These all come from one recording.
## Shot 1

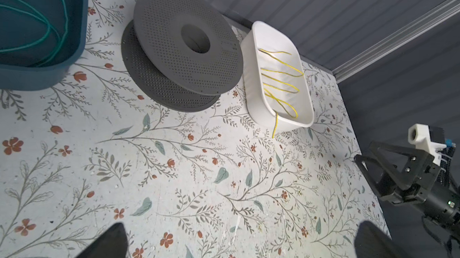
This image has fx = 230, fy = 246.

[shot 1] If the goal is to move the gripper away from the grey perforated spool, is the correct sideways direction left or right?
right
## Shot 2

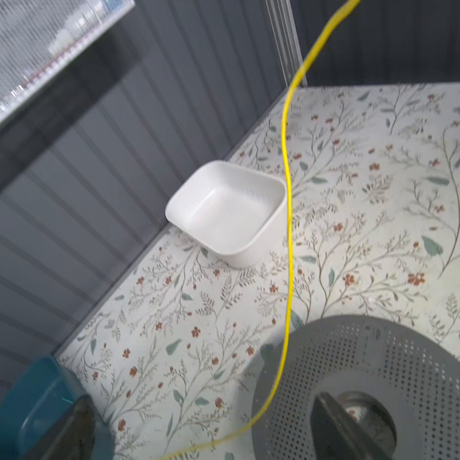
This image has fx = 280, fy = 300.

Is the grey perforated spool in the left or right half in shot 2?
right
